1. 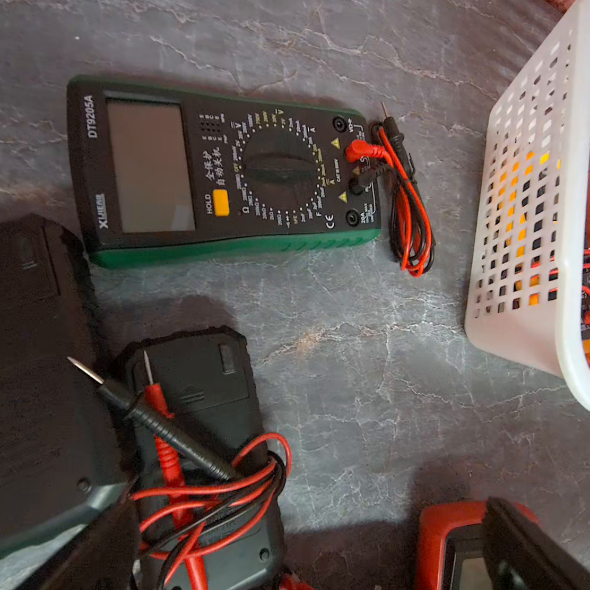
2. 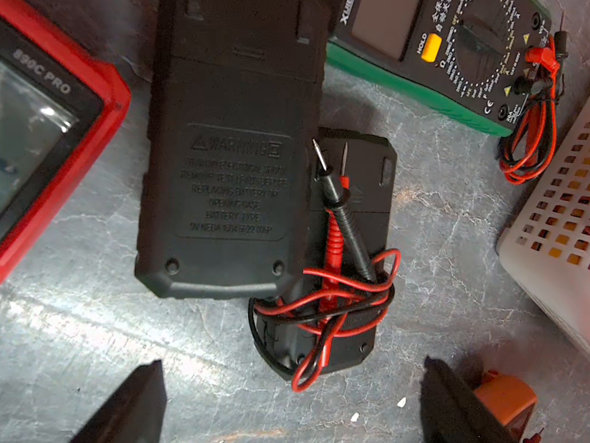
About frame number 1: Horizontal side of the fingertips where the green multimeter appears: left
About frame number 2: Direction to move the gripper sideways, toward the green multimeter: right.
